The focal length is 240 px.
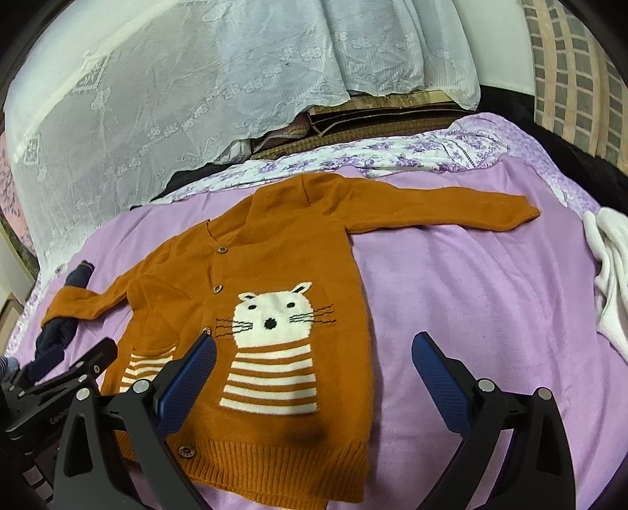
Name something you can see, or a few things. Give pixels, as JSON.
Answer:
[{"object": "white garment", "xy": [608, 267]}]

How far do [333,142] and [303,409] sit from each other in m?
0.626

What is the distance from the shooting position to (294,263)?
10.22 inches

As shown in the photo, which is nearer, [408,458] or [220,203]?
[408,458]

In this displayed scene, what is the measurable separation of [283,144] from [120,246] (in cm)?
52.2

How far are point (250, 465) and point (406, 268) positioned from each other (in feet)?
0.704

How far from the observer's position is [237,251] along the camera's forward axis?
292mm

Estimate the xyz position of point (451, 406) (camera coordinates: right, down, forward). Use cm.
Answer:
(4.9, 5.1, 6.8)

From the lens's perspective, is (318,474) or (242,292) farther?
(242,292)

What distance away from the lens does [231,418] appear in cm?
14.1

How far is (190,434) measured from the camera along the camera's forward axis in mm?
130

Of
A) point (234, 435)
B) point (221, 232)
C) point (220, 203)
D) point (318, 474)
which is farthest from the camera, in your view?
point (220, 203)

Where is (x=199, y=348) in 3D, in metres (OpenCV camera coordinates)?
(-0.052, 0.036, 0.094)

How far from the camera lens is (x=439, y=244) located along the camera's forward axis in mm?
235

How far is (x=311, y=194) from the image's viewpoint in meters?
0.339

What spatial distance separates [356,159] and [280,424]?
1.322 ft

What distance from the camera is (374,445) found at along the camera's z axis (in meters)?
0.121

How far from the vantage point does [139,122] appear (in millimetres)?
490
